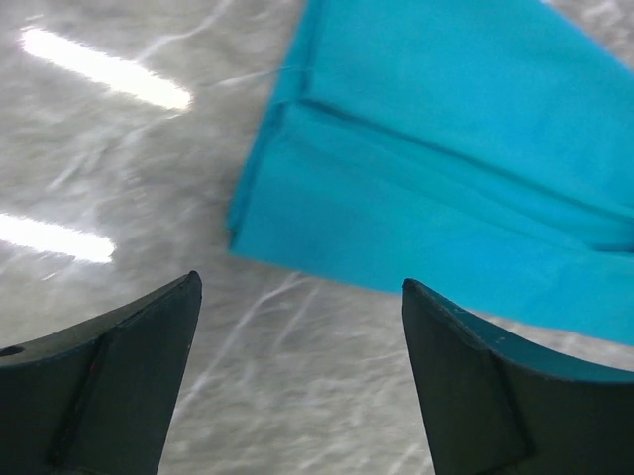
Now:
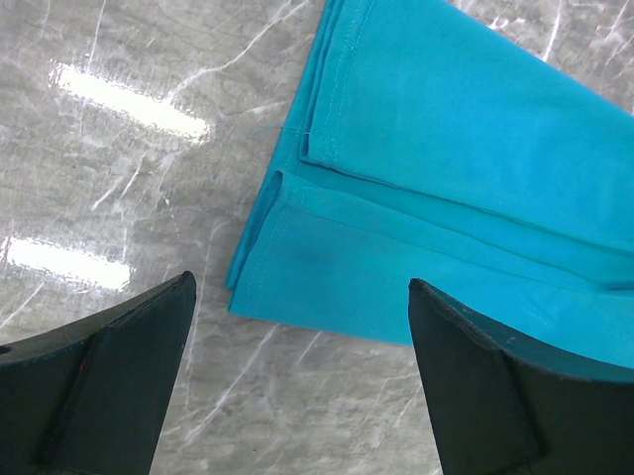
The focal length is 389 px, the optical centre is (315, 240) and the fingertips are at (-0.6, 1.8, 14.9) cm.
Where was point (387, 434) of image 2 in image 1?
[368, 413]
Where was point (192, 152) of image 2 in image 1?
[159, 128]
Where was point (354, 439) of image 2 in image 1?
[334, 418]
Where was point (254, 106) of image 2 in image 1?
[228, 77]
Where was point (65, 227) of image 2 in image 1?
[25, 207]
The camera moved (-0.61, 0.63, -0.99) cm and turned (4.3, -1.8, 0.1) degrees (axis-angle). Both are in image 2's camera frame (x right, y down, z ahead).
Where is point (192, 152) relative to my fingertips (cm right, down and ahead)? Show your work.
Match in image 1: (159, 128)
Lens distortion: small, but the shift is too small to rely on once the turn is undone
Depth ≈ 22.4 cm
Right of the camera = (x − centre x) × depth ÷ focal length = (192 − 315) × 22.4 ÷ 389 = -7.1 cm
Down from the camera = (y − centre y) × depth ÷ focal length = (152 − 240) × 22.4 ÷ 389 = -5.1 cm
From the fingertips = (right, down, depth) − fingertips = (-7.1, -5.1, 22.4) − (-0.6, 1.8, 14.9) = (-6.5, -6.9, 7.5) cm
Between the fingers? no
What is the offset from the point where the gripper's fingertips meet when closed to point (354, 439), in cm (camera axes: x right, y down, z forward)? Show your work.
Match in image 1: (334, 418)
Lens distortion: small, but the shift is too small to rely on once the turn is undone
Depth ≈ 29.7 cm
Right of the camera ≈ 3.0 cm
Down from the camera ≈ 15.4 cm
From the fingertips = (right, down, depth) − fingertips = (3.0, 15.4, 29.7) − (-0.6, 1.8, 14.9) = (3.6, 13.6, 14.8) cm
Between the fingers? no
